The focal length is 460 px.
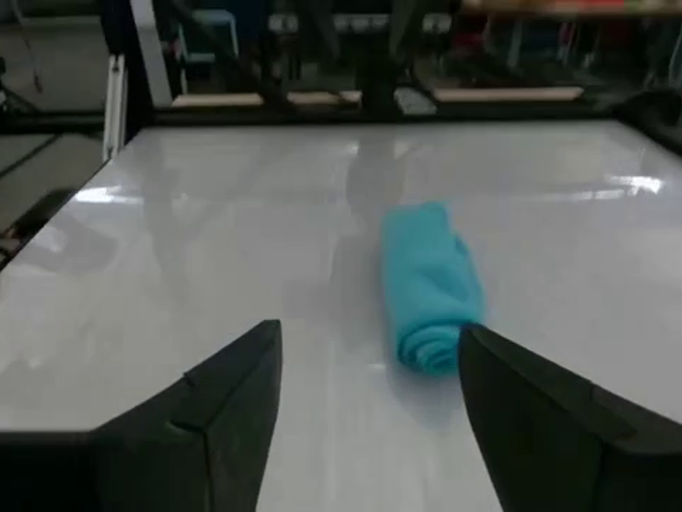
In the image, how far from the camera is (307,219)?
466 millimetres

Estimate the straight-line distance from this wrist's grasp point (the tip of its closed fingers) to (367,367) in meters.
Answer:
0.20

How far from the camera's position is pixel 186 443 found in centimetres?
5.3

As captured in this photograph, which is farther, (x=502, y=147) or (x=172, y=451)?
(x=502, y=147)

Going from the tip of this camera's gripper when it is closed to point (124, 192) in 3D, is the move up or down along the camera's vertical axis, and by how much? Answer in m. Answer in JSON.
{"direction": "up", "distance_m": 0.091}

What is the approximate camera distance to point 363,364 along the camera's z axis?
30.8cm

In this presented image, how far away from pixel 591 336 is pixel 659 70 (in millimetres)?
3575

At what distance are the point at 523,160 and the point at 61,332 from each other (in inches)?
20.72

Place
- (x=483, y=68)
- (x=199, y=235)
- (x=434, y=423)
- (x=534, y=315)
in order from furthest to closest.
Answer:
(x=483, y=68) → (x=199, y=235) → (x=534, y=315) → (x=434, y=423)

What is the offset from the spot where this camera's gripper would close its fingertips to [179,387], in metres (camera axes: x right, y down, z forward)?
(-0.032, 0.001, -0.040)

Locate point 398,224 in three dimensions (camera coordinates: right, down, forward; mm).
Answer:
(45, -25, 362)

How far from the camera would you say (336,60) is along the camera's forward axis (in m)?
0.42

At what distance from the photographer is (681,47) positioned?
2.94 m

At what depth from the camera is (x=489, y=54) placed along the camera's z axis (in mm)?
3020

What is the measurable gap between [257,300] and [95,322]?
0.12m

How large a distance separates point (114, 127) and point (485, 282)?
1.720ft

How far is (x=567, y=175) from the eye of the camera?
1.775 ft

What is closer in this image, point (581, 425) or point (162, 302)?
point (581, 425)

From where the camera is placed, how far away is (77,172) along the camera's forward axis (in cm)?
57.3

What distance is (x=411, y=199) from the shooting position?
1.636 ft

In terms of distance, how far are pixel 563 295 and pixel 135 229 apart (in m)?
0.39

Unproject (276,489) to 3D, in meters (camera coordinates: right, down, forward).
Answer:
(-0.034, 0.122, 0.238)

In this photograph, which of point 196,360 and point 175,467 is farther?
point 196,360

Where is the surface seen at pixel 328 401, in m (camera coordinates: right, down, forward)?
(-0.008, 0.089, 0.283)

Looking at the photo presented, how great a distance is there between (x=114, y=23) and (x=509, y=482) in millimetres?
718

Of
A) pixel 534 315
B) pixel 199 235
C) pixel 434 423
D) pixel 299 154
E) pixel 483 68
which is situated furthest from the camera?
pixel 483 68

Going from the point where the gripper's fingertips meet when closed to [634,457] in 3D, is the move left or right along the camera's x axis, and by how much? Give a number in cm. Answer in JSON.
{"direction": "right", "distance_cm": 2.7}
